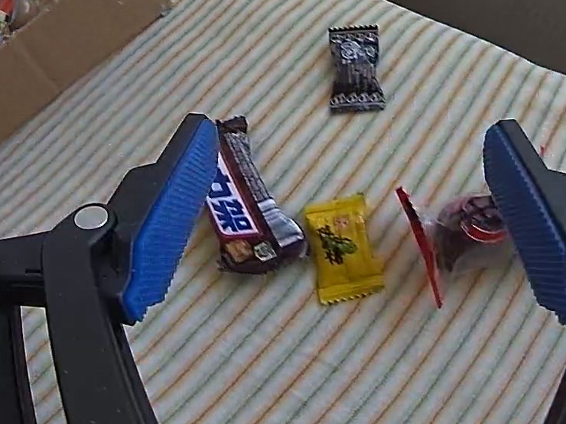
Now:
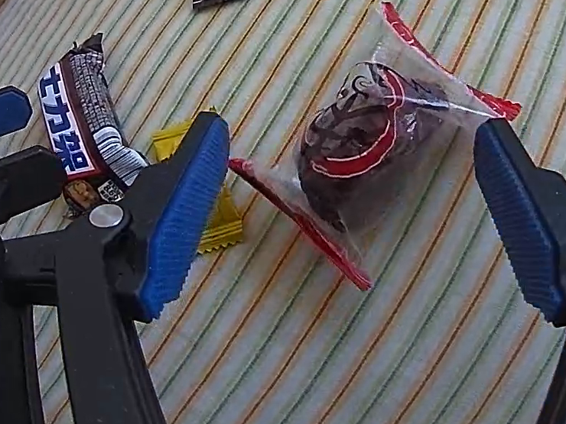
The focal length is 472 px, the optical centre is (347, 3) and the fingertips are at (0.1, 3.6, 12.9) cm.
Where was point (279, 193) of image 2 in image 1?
[410, 258]
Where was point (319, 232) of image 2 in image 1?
[436, 280]
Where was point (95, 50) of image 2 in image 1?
[242, 131]
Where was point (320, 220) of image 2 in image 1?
[436, 269]
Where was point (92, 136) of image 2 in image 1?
[256, 205]
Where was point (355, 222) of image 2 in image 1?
[461, 272]
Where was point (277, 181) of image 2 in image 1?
[406, 249]
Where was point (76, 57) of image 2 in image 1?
[229, 136]
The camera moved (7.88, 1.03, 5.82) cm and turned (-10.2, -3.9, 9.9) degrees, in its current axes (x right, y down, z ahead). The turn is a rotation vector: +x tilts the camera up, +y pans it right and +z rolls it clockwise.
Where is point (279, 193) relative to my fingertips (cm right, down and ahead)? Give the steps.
In image 1: (410, 258)
Lens distortion: too large to triangulate
Depth ≈ 12.2 cm
Right of the camera ≈ -1.9 cm
Down from the camera ≈ 5.3 cm
From the fingertips = (right, down, depth) - fingertips = (-1.9, 5.3, 12.2) - (0.1, 3.6, 12.9) = (-2.0, 1.7, -0.7) cm
Between the fingers? maybe
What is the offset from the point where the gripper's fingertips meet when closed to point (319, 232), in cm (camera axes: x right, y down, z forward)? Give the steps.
In image 1: (436, 280)
Lens distortion: too large to triangulate
Depth ≈ 12.0 cm
Right of the camera ≈ -0.8 cm
Down from the camera ≈ 6.4 cm
From the fingertips = (right, down, depth) - fingertips = (-0.8, 6.4, 12.0) - (0.1, 3.6, 12.9) = (-0.9, 2.8, -0.9) cm
Between the fingers? no
